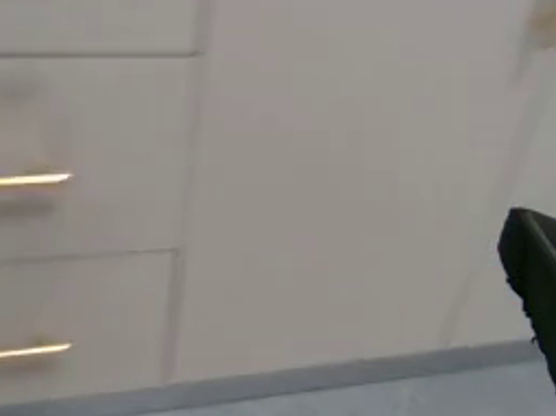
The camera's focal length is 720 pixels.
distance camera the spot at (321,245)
95.5 centimeters
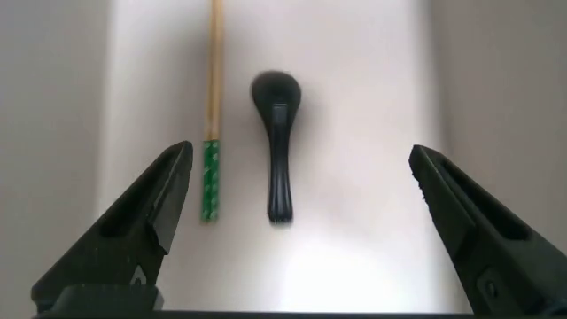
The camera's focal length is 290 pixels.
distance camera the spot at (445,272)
26.5 centimeters
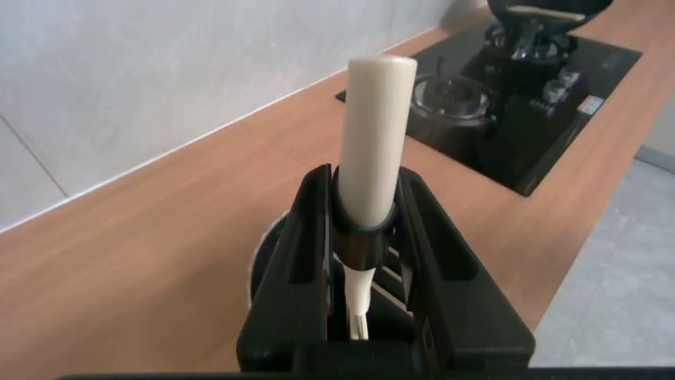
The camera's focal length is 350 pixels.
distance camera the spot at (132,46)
50.9 centimeters
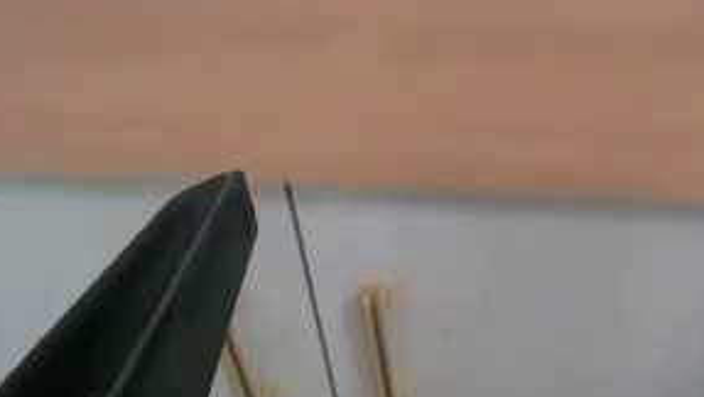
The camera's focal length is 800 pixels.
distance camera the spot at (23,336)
48.0 centimeters
